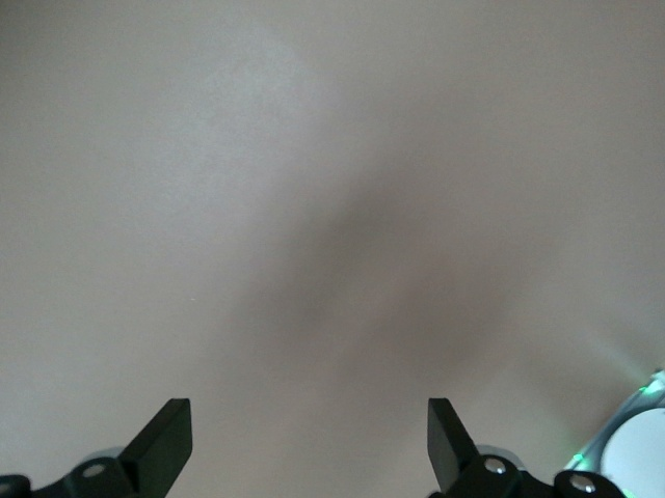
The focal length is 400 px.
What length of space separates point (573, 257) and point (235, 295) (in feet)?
1.33

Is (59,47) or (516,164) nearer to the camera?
(59,47)

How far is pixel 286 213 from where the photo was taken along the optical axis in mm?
425

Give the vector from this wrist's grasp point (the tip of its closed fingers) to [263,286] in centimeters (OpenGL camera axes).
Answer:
(-6.8, 2.6, -27.4)

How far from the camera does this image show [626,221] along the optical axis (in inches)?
19.34

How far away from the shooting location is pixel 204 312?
43.4cm

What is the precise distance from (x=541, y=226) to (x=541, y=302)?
0.314ft

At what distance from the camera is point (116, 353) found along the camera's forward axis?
1.407ft

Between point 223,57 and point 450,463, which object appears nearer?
point 450,463

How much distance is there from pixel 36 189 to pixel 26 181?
0.01 meters

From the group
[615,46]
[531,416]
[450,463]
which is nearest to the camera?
[450,463]

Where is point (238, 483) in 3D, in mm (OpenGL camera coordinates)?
(-118, -279, -484)

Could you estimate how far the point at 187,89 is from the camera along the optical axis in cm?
38.7

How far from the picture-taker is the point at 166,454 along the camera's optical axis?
0.423 ft

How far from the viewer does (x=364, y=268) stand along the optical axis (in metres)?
0.45

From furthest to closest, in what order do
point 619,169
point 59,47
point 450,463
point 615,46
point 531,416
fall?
1. point 531,416
2. point 619,169
3. point 615,46
4. point 59,47
5. point 450,463

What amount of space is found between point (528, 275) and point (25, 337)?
56.1cm

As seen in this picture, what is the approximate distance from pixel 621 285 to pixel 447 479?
0.51 metres

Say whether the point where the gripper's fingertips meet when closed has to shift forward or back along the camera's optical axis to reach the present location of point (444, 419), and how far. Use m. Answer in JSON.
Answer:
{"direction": "back", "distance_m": 0.034}

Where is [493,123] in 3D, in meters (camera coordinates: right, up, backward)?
(0.173, 0.143, -0.440)

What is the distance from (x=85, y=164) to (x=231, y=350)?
23.9cm

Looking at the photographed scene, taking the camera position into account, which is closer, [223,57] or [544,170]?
[223,57]

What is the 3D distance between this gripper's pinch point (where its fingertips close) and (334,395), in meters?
0.33

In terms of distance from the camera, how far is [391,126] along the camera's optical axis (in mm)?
424

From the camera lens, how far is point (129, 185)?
396mm

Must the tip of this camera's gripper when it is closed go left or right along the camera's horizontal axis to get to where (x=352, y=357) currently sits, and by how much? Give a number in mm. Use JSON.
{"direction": "right", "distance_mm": 30}

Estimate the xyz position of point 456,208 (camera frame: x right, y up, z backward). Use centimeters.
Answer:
(13.6, 5.1, -45.3)
